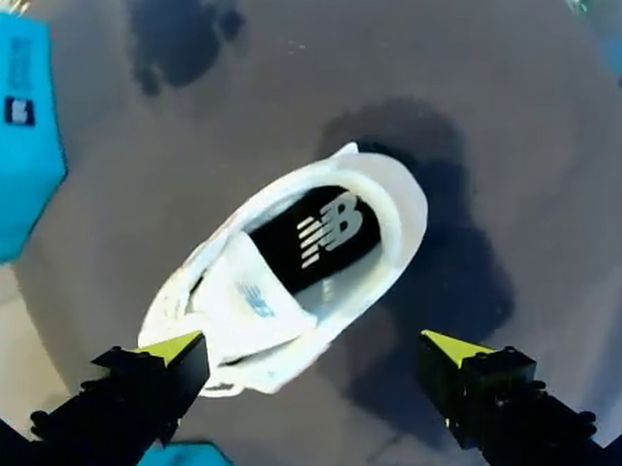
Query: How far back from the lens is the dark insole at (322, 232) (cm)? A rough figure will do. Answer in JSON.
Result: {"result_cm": 20}
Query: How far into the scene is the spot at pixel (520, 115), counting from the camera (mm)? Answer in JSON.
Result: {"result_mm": 193}
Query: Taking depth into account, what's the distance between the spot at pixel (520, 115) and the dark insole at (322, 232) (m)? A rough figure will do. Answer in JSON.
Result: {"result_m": 0.20}
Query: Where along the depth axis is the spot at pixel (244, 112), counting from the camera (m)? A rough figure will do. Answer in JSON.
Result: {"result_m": 0.24}
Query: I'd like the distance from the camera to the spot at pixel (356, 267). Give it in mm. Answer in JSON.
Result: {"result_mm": 191}
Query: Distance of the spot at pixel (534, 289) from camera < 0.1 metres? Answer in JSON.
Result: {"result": false}
